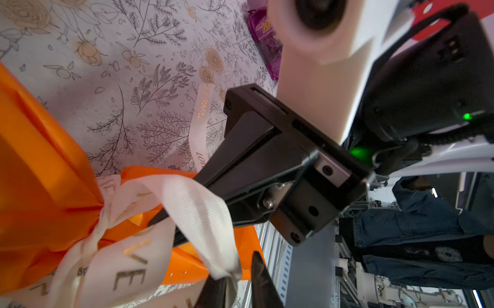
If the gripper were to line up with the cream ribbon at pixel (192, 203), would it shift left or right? Left
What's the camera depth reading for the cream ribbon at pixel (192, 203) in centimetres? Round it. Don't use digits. Seven centimetres
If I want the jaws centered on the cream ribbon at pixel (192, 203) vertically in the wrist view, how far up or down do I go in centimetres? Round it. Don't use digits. Four centimetres up
